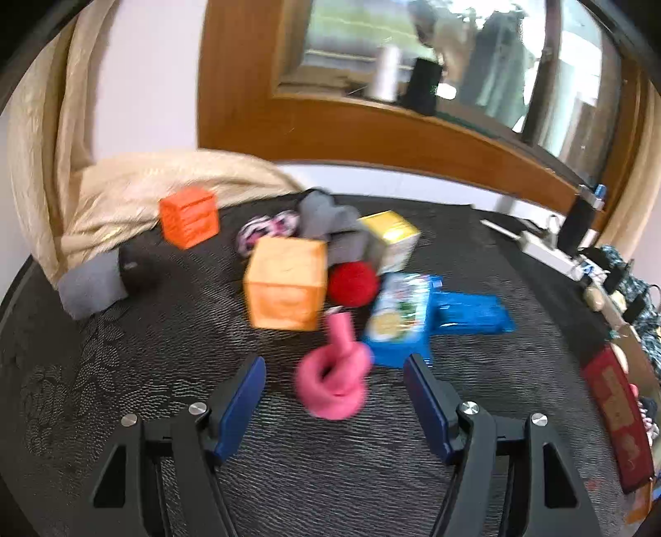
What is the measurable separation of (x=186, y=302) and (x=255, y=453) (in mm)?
144

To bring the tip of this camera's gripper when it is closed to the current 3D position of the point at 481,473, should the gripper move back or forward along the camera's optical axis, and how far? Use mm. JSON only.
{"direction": "back", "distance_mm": 86}

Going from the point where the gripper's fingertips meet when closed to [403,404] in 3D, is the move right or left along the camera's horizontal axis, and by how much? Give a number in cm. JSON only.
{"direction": "right", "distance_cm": 5.1}

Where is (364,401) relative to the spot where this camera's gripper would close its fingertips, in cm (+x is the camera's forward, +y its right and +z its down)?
(3.7, 2.1, 4.4)

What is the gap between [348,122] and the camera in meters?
0.33

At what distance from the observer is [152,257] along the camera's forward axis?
0.772ft

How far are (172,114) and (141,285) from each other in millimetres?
264

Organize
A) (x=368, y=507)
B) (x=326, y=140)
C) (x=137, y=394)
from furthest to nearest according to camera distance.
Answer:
1. (x=326, y=140)
2. (x=137, y=394)
3. (x=368, y=507)

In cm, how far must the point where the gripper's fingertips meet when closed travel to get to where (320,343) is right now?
6.9

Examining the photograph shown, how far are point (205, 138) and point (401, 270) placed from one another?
0.34 metres

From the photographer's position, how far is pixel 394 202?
0.40 meters

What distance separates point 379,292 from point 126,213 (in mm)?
318

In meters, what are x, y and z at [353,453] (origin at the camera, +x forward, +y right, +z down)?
(0.140, 0.013, 0.105)

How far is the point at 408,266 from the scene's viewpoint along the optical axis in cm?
28.7

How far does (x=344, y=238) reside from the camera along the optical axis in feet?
0.68

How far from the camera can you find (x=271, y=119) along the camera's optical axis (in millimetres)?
299

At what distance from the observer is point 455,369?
0.639ft

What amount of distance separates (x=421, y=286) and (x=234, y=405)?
18.3cm

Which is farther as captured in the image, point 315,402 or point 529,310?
point 529,310

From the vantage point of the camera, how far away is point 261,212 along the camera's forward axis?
32.8cm

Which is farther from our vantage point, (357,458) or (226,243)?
(226,243)

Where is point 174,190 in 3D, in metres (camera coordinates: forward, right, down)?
(0.269, -0.212, -0.132)

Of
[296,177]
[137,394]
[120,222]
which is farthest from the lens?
[296,177]

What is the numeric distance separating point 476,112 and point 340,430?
696 mm

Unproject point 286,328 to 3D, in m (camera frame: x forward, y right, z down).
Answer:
(0.201, -0.039, 0.031)

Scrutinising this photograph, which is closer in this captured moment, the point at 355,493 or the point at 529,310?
the point at 355,493

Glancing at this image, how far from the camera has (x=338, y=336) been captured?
0.17 m
